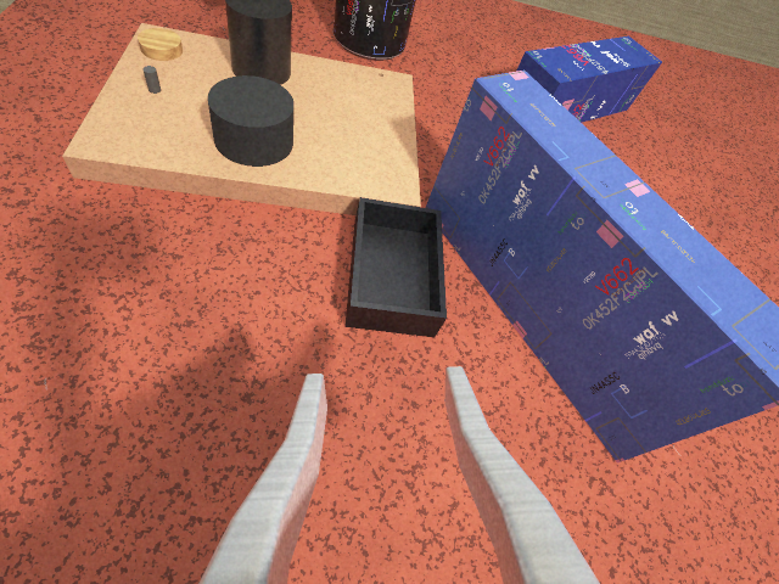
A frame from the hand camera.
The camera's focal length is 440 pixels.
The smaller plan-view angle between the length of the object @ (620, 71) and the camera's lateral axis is 31 deg.
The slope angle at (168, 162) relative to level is 0 deg.
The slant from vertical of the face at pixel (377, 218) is 0 deg.
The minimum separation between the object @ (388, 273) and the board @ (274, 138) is 0.6 centimeters.
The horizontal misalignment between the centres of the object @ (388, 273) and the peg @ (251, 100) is 12.3 centimeters.
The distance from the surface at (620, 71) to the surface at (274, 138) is 29.4 centimeters.
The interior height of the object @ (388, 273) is 1.9 centimeters.
